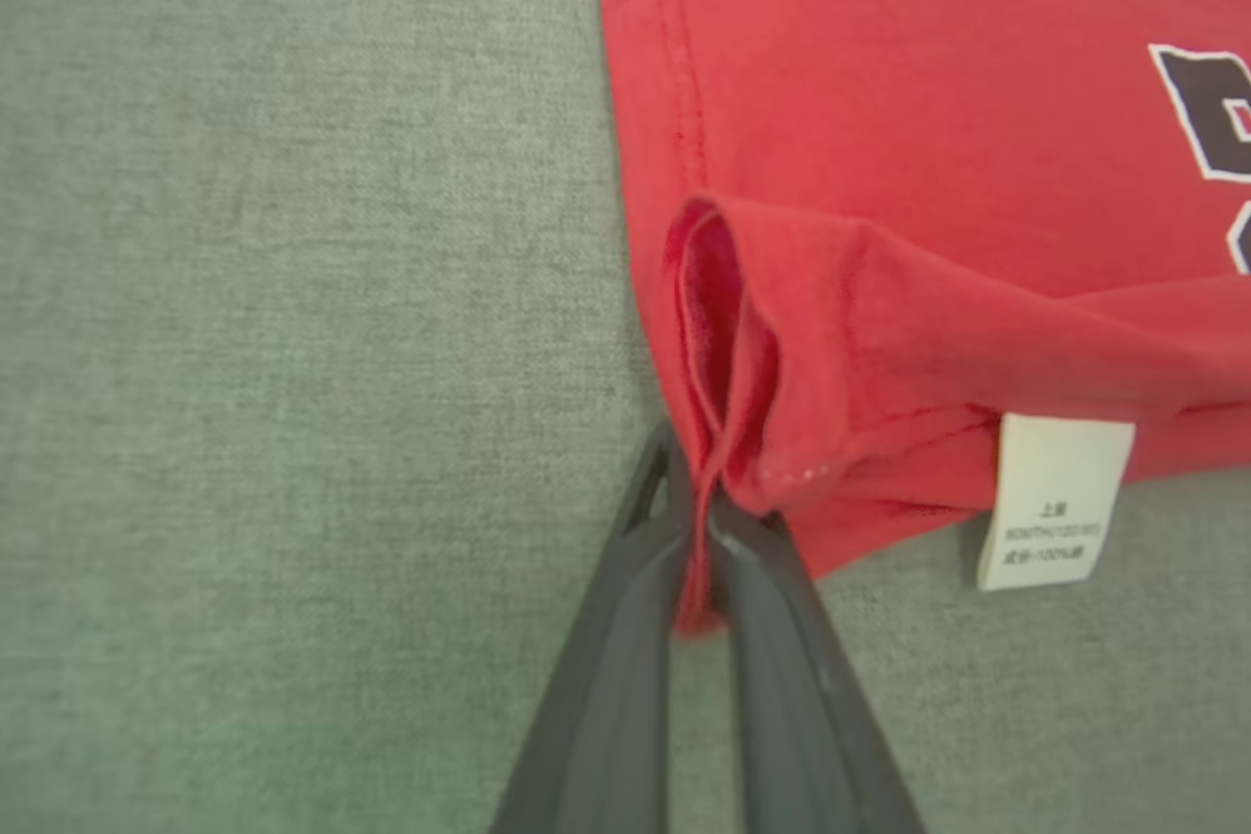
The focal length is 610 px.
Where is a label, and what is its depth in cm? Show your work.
Position in the image: (1051, 493)
Edge pixels: (1043, 584), (1069, 419)
Apparent size = sqrt((1069 - 1043)**2 + (584 - 419)**2) = 167 px
Real size ~ 3.0 cm
Distance from the camera = focal length * real size / apparent size = 610 * 3.0 / 167 = 11.0 cm
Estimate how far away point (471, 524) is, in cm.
9.6
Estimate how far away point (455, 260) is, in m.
0.105
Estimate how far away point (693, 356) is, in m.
0.099
